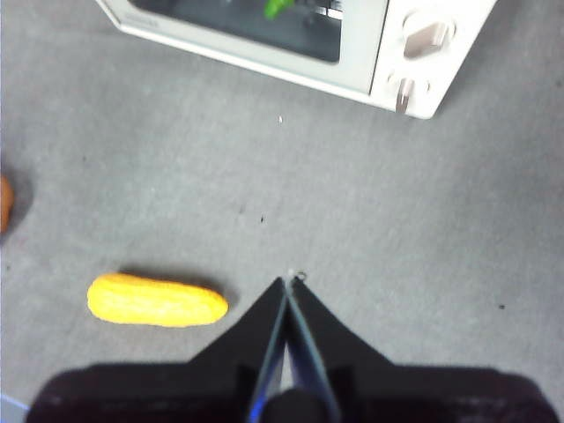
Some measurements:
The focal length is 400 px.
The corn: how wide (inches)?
About 1.6 in.
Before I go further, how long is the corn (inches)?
close to 5.3 in
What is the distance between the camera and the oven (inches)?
I'd say 12.7 in.
